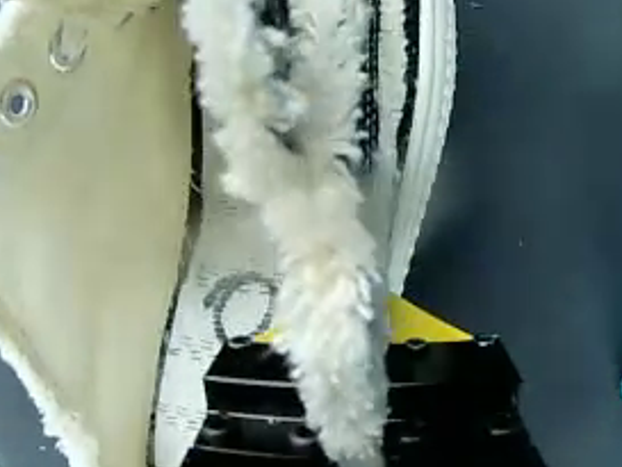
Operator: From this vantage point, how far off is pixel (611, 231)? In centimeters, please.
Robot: About 20 centimeters.
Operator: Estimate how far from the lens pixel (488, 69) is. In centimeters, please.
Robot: About 20 centimeters.
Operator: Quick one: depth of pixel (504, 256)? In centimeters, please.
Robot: About 21 centimeters.
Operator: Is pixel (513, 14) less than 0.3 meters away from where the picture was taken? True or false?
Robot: True.
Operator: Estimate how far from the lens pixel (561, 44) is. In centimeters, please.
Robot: About 20 centimeters.
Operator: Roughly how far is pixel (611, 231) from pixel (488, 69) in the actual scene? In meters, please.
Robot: About 0.10 meters.
